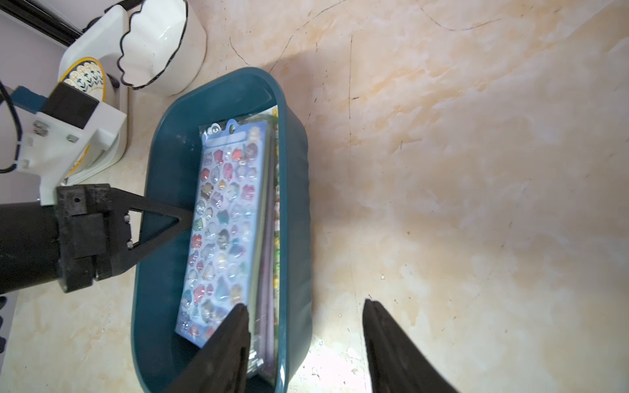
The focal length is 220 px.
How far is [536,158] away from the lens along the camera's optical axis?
0.158 metres

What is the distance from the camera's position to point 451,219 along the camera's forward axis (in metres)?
0.171

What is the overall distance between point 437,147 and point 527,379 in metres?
0.156

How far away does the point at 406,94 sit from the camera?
20.0 cm

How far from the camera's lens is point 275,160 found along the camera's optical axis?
8.04 inches

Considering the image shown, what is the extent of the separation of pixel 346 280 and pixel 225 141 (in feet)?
0.561

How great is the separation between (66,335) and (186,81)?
16.40 inches

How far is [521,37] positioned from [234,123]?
25.4 centimetres

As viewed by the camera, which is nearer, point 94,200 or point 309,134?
point 94,200

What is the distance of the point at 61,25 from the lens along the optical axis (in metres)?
0.521

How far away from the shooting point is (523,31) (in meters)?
0.173

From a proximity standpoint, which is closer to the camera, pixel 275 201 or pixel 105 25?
pixel 275 201

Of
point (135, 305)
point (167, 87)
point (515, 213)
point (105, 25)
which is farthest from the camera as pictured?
point (105, 25)

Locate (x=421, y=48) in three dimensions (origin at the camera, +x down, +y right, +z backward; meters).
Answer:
(-0.123, 0.104, -0.202)

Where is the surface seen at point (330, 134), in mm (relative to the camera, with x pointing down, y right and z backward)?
(-54, 22, -223)

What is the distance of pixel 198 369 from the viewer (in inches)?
2.50

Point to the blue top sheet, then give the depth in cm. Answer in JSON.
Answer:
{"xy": [221, 232], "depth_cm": 20.7}

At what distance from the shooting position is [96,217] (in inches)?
6.69
